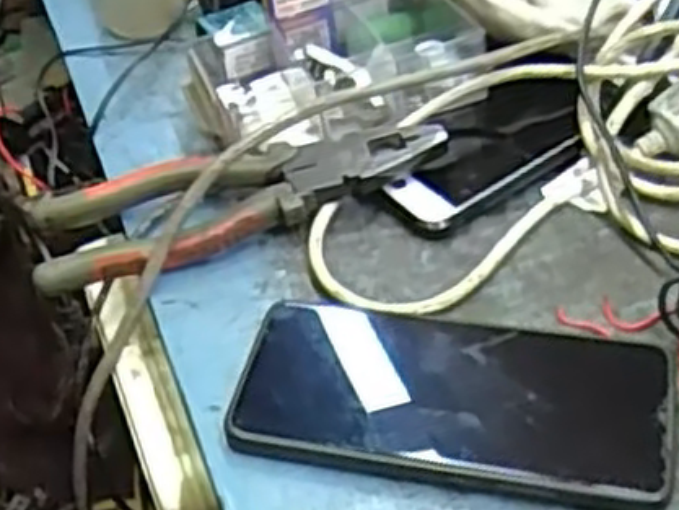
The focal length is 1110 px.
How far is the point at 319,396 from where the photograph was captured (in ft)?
1.40

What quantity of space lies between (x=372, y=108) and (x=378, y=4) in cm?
10.2

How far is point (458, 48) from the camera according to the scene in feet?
1.82

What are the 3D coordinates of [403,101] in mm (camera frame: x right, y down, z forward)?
(31, -77, 555)

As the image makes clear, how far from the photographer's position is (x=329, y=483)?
1.355 ft

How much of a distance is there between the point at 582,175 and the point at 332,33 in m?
0.17

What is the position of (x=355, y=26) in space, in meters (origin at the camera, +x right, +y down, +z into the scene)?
(0.008, -0.128, 0.623)

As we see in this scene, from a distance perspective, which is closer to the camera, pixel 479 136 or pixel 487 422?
pixel 487 422

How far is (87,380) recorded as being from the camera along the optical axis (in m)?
0.51

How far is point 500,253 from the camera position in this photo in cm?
50.0

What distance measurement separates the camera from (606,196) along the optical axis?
52.9 cm

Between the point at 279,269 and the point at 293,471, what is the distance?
0.366ft

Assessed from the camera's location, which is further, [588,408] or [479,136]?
[479,136]

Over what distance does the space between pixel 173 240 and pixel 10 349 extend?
0.95m

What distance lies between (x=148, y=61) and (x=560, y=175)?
0.818 ft

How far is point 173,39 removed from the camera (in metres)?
0.65

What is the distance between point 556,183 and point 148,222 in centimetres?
19.3

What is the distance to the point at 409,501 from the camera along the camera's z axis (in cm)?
40.3

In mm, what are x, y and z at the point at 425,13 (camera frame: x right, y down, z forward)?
(48, -136, 628)

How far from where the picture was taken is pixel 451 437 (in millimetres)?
412
